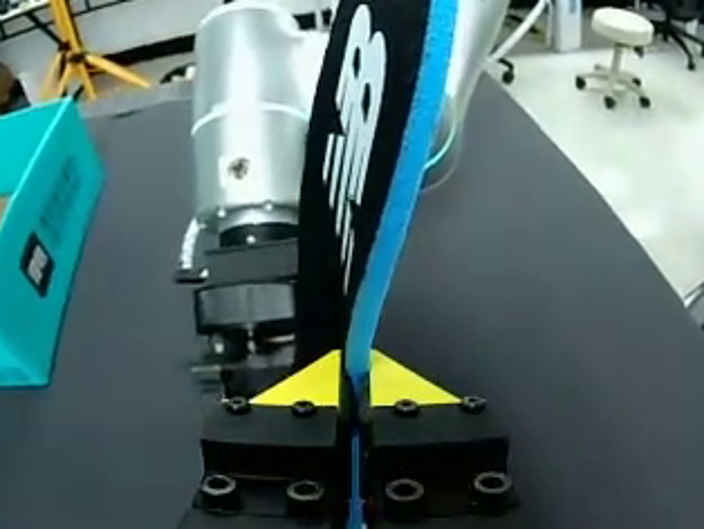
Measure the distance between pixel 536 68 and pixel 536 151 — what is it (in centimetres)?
215.6

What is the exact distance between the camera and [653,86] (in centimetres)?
219.1

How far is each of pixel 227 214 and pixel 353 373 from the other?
24.2 cm

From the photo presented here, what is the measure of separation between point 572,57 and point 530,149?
2406 mm

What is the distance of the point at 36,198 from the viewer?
440mm

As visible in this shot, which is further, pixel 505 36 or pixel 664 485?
pixel 505 36

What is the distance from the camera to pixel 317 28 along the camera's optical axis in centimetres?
282.1

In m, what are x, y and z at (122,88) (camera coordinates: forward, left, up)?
(2.328, 1.318, 0.944)

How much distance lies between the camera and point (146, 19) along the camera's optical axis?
100.74 inches

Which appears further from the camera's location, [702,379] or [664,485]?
[702,379]

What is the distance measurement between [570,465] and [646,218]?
5.065 feet

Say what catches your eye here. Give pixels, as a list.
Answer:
- insole (373, 128)

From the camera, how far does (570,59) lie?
2437 mm

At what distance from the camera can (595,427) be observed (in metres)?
0.355

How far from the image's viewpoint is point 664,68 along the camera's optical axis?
2344 mm

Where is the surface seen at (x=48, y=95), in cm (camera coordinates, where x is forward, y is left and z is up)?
(208.8, 167.9, 84.1)

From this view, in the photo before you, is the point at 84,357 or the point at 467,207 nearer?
the point at 84,357

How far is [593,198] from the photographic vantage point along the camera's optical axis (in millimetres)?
540
